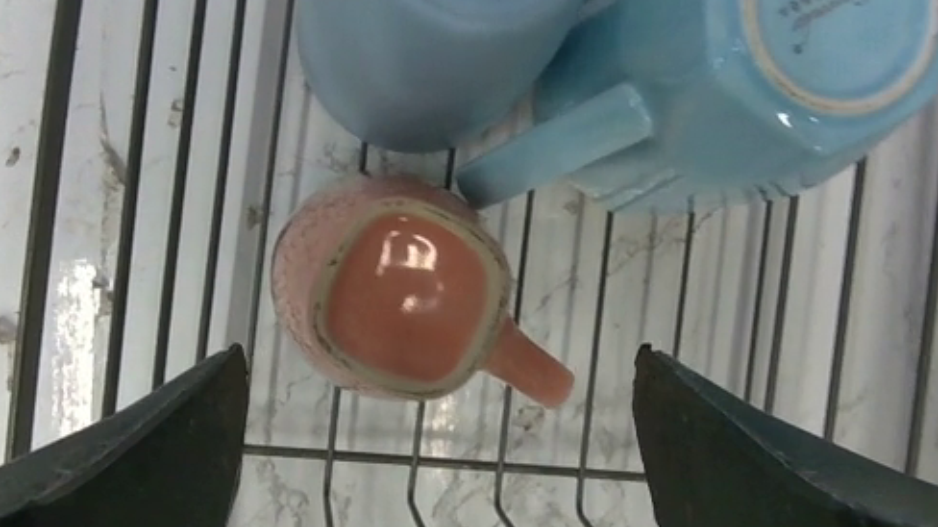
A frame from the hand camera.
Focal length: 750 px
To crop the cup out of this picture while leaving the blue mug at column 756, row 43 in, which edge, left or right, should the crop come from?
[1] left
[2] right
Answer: 1
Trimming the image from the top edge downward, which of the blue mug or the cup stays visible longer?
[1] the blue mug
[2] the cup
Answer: 2
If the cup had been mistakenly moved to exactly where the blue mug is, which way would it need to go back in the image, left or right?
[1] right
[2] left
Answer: 2
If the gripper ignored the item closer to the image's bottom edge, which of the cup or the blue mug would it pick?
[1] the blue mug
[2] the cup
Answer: 1
